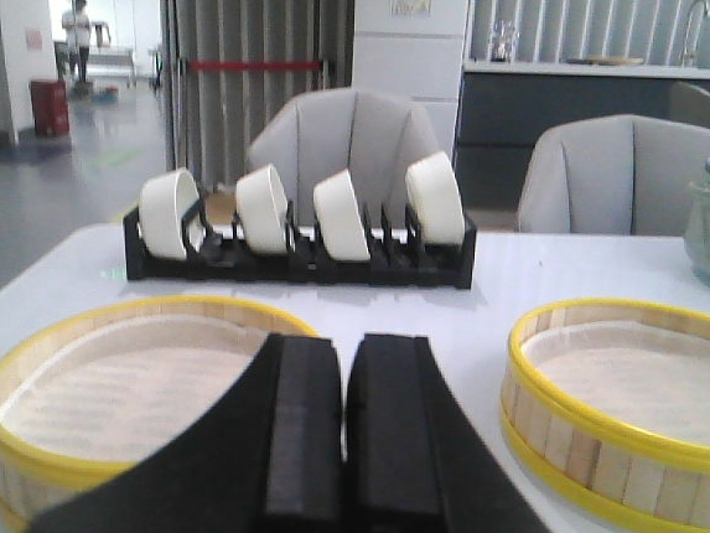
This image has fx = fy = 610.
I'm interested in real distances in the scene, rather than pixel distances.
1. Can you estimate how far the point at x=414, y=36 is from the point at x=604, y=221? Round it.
Roughly 218 cm in a straight line.
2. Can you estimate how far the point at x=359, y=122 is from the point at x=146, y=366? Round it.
Roughly 117 cm in a straight line.
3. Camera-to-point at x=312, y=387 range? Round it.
The point at x=312, y=387 sits about 10 cm away.
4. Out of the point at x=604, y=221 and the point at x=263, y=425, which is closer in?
The point at x=263, y=425.
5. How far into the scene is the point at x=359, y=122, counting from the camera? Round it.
Depth: 154 cm.
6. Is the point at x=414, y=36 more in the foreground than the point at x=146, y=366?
no
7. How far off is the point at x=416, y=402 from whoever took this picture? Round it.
Maybe 9 cm.
